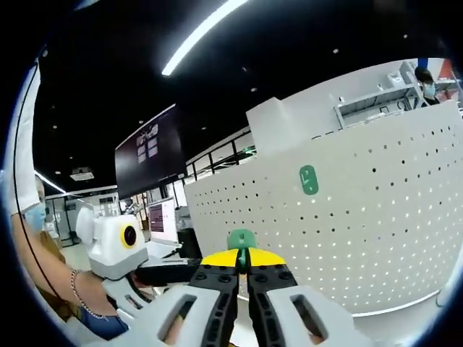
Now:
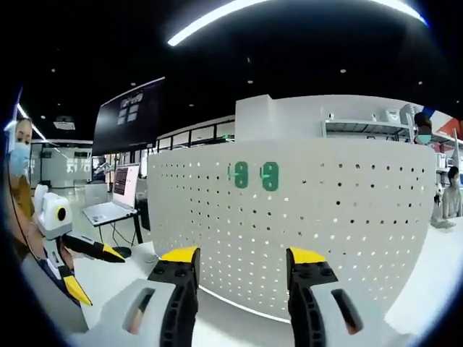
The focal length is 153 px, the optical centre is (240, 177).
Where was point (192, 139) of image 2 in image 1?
[214, 161]
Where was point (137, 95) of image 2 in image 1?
[152, 129]
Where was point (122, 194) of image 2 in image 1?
[161, 231]
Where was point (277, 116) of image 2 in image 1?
[290, 116]
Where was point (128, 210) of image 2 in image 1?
[173, 245]
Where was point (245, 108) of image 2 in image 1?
[257, 116]
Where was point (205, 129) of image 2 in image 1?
[223, 148]
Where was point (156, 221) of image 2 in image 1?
[210, 252]
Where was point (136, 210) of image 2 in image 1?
[181, 244]
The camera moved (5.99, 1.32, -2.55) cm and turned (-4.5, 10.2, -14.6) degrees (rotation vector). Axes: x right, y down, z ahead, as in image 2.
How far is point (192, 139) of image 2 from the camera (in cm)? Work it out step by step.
Match in image 1: (214, 161)
Lens distortion: small
With the camera's turn undone = (214, 161) rotated by (4.5, -10.2, 14.6) degrees = (191, 138)
Parallax in x = 191 − 192 = -1 px, too small to triangulate
Depth by eye ≈ 452.5 cm
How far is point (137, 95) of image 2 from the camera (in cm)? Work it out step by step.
Match in image 1: (152, 129)
Lens distortion: too large to triangulate
Depth by eye ≈ 56.9 cm
